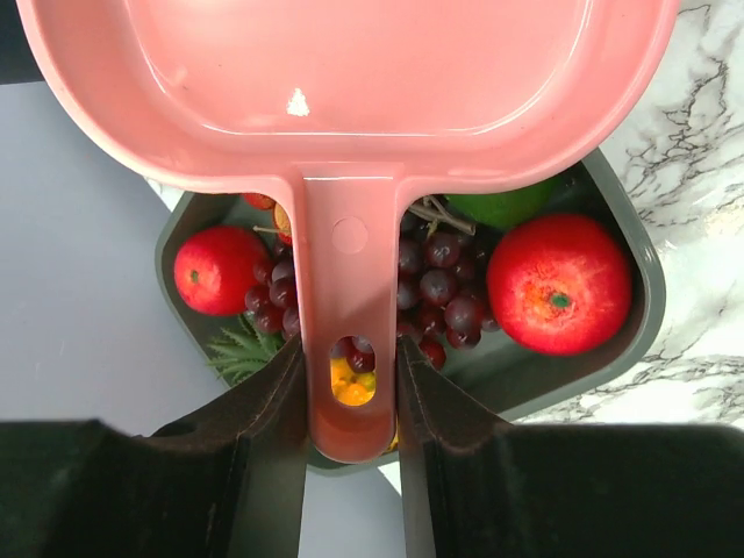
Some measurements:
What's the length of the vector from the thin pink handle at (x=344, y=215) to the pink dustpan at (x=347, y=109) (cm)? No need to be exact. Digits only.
3
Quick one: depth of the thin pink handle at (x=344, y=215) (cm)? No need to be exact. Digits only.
11
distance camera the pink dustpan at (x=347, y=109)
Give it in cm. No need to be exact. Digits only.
13
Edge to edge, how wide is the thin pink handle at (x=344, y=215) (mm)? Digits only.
25
